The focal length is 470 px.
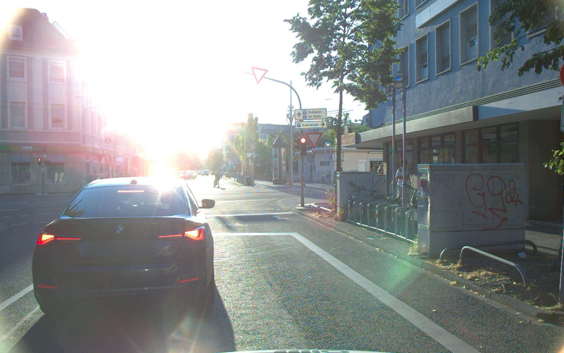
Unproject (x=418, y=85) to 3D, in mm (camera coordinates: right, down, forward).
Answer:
(5656, -3596, 20356)

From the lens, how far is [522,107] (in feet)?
37.4

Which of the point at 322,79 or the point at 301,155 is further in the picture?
the point at 301,155

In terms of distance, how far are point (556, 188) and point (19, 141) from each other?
38.2 metres

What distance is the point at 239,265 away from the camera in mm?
7934

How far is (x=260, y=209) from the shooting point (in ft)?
67.7

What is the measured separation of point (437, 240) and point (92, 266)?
638cm

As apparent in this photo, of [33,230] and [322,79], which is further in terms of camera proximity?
[322,79]

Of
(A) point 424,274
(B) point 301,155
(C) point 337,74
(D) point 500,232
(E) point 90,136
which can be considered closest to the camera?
(A) point 424,274

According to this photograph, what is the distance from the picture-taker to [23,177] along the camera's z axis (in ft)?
126

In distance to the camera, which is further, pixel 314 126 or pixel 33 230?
pixel 314 126

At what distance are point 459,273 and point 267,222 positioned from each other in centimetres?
864

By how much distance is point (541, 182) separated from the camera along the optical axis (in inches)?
532

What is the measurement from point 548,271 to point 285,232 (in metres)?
7.07

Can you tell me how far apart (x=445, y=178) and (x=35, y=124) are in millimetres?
38154

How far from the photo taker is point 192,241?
4653 millimetres

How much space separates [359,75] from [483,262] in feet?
33.7

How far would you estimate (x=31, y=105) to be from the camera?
38575mm

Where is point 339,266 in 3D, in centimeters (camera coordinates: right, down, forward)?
(88, 149, 800)

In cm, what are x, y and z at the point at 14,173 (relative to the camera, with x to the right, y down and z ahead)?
(-2171, -2, 3790)

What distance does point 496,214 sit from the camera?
9049mm

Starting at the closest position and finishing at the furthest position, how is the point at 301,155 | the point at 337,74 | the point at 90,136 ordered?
the point at 337,74
the point at 90,136
the point at 301,155

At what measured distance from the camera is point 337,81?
1578cm
